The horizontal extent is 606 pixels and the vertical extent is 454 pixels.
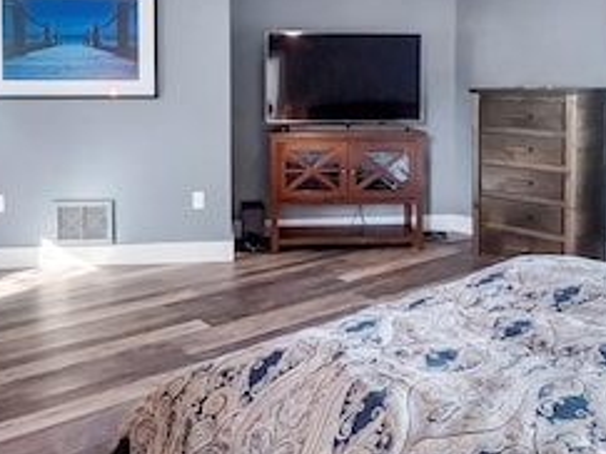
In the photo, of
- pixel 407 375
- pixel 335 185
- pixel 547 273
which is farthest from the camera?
pixel 335 185

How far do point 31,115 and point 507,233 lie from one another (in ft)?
10.9

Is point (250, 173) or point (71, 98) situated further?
point (250, 173)

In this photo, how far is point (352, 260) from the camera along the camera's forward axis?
5.31 meters

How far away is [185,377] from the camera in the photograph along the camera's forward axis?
7.11 feet

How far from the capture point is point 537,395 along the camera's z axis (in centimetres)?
172

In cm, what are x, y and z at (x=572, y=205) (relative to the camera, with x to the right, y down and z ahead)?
(173, -15, 482)

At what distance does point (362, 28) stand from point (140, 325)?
3.14 meters

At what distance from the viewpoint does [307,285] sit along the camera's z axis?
184 inches

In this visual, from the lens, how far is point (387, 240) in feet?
18.8

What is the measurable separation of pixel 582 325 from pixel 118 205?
146 inches

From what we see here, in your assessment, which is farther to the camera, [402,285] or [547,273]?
[402,285]

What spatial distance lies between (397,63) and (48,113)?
2.54 meters

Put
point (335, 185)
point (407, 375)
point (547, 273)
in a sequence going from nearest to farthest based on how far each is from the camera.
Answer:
1. point (407, 375)
2. point (547, 273)
3. point (335, 185)

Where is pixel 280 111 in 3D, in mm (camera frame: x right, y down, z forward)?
(-162, -878, 5607)

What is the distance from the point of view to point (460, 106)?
608cm

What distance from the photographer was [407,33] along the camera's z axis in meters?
5.83

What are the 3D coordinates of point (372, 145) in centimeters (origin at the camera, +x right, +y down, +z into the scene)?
(52, -60, 549)

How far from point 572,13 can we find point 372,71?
1.48 metres

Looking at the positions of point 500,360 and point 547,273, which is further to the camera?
point 547,273

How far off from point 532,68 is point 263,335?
307cm

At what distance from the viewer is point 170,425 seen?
2128mm

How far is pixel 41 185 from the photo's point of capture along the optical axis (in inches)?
201
